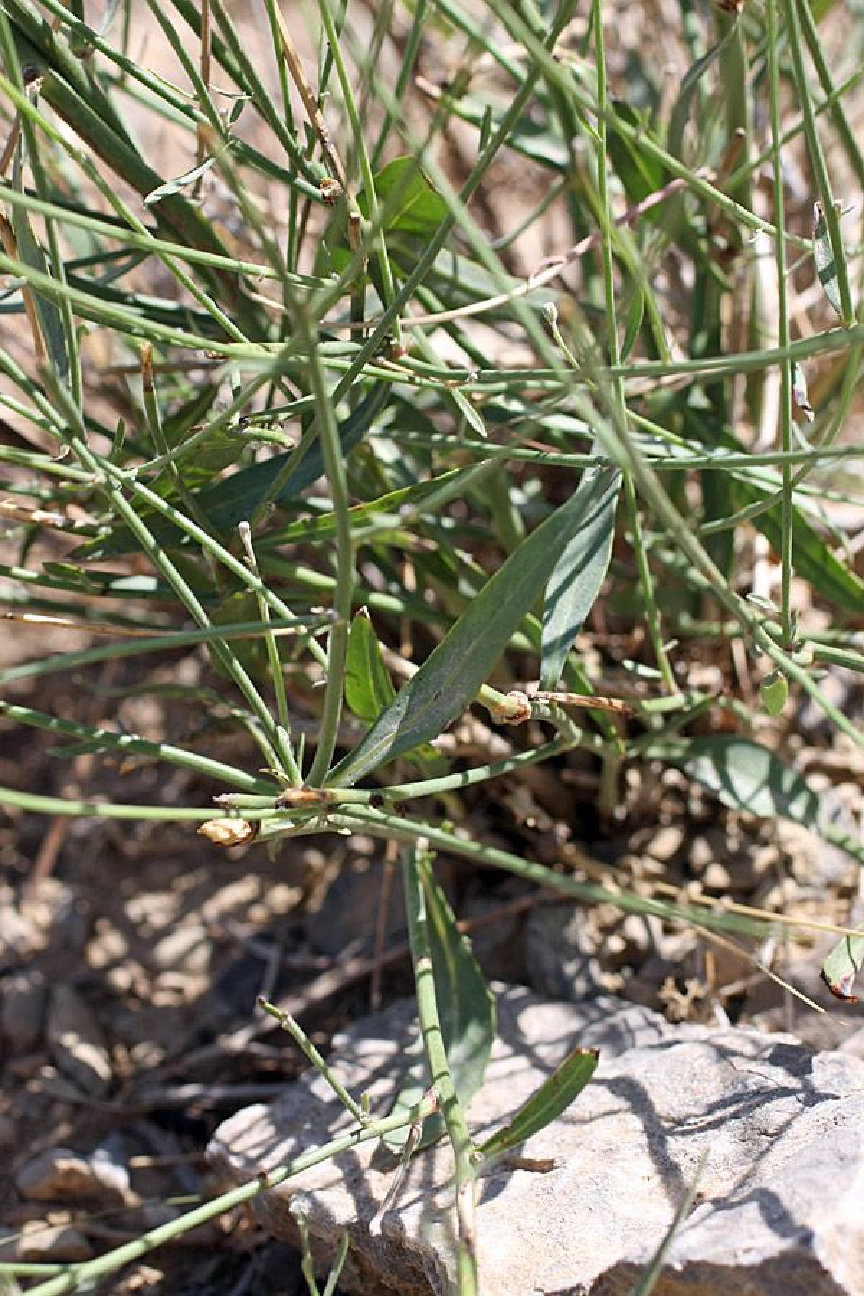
### Report the depth value at the surface at (497, 824).
A. 0.089 meters
B. 0.205 meters
C. 0.135 meters
D. 0.312 meters
D

### Does the narrow lanceolate leaf located at (468, 644) fall at a range of less than 0.4 meters from the camera?
A. No
B. Yes
B

### Which sits further from the lens, the green plant stem located at (526, 867) or the green leaf located at (245, 487)?
A. the green leaf
B. the green plant stem
A

### If you measured from the camera, would the surface at (35, 879) or the slender green stem located at (340, 562) be closer?
A. the surface at (35, 879)
B. the slender green stem located at (340, 562)
B

